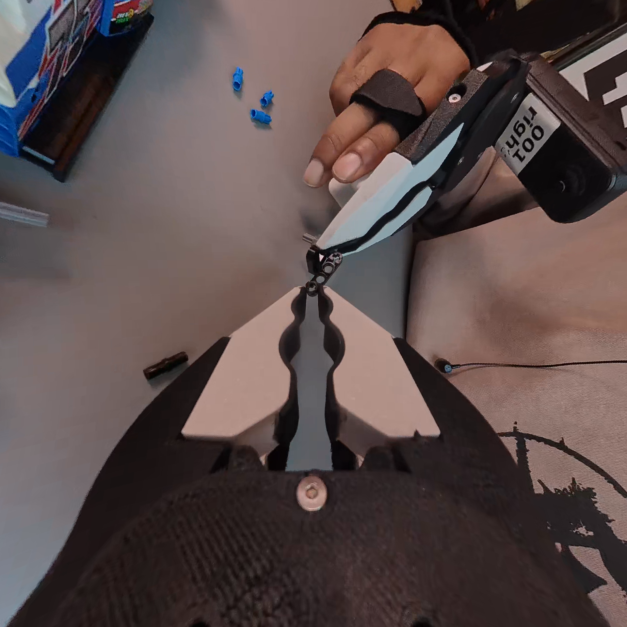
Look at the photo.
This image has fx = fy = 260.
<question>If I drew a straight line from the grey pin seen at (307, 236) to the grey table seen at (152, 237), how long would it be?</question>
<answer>8.3 centimetres</answer>
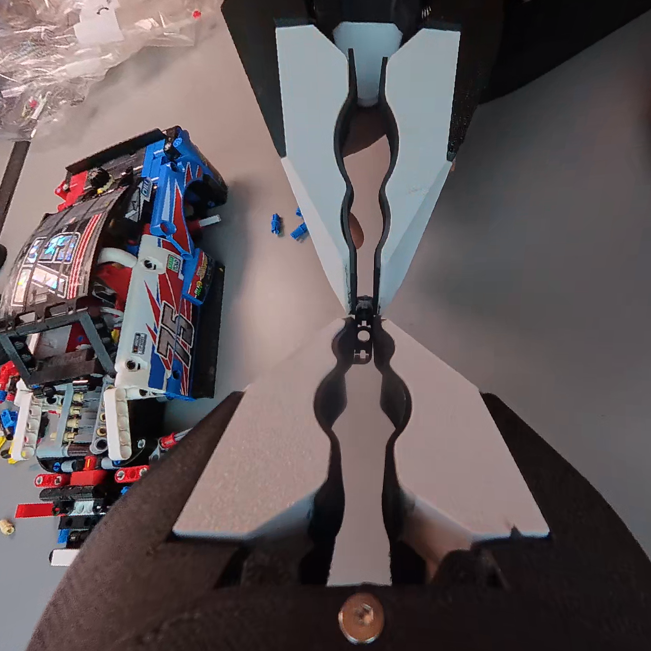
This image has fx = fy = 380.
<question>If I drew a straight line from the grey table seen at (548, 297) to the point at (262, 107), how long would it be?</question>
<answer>15.0 centimetres</answer>
